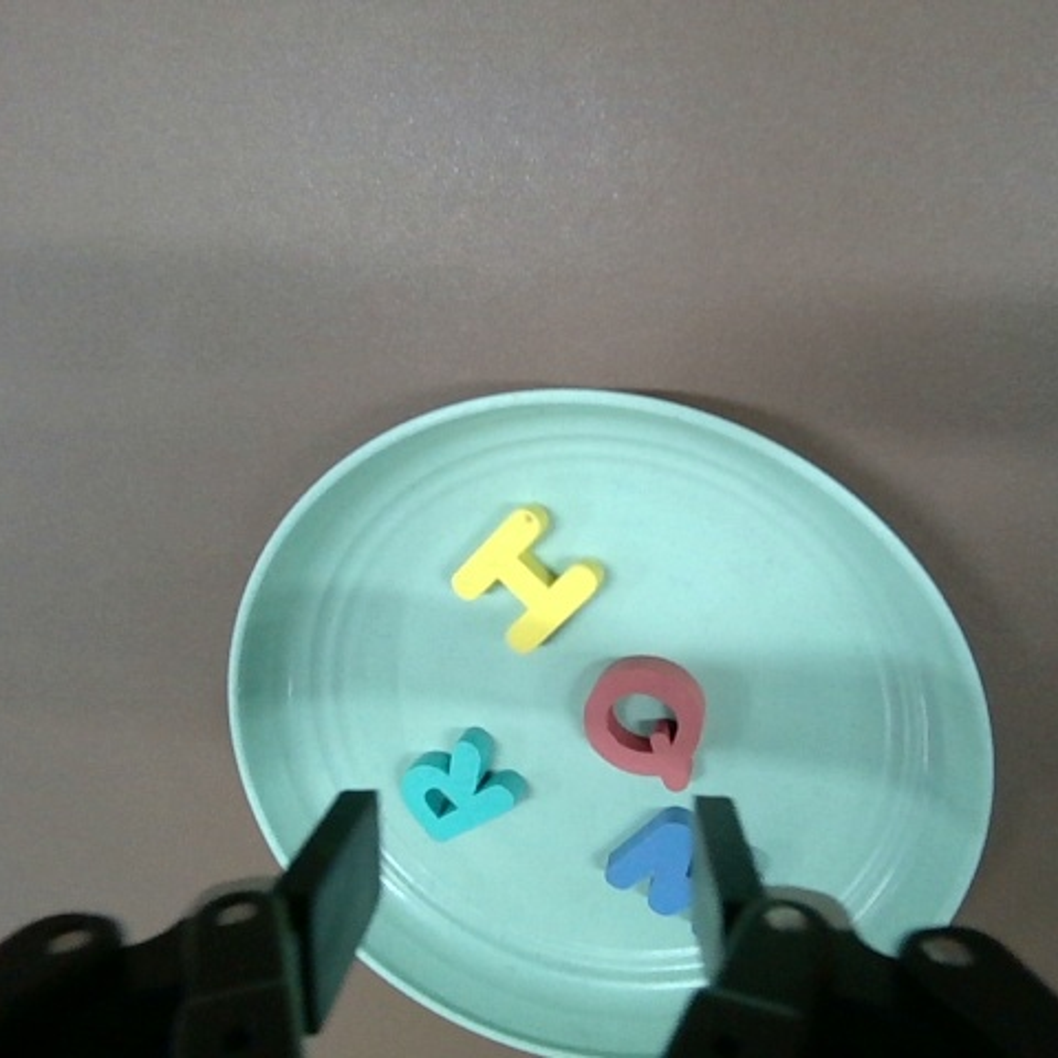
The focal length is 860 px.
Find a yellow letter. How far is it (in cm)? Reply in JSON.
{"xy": [525, 578], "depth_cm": 22.5}
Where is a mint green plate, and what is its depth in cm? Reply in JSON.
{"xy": [827, 664], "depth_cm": 22.2}
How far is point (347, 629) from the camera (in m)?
0.24
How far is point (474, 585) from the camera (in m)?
0.23
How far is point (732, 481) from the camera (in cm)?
20.8
